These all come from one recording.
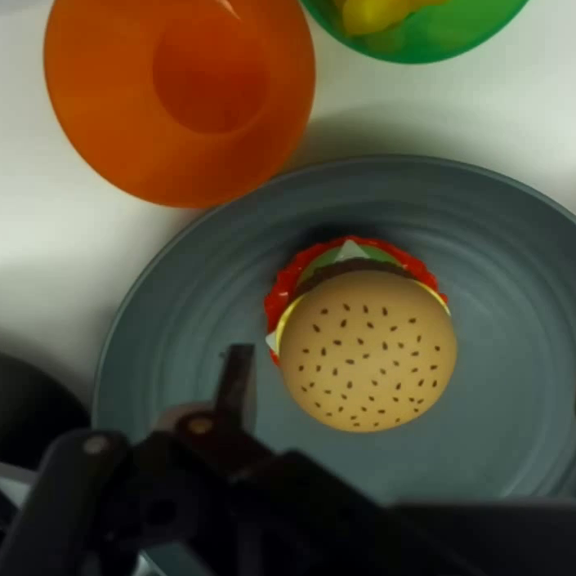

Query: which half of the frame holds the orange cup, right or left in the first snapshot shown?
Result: left
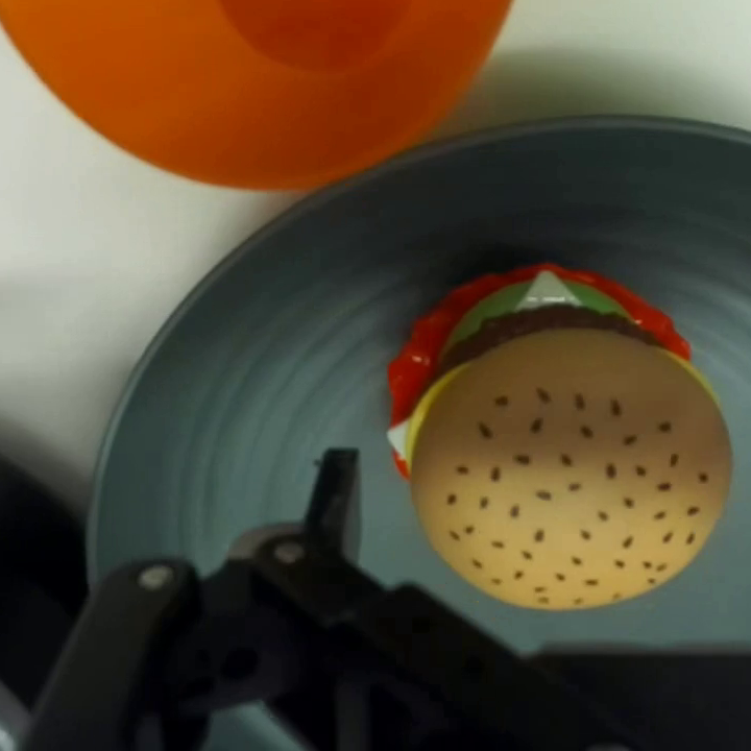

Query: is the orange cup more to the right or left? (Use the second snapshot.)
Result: left
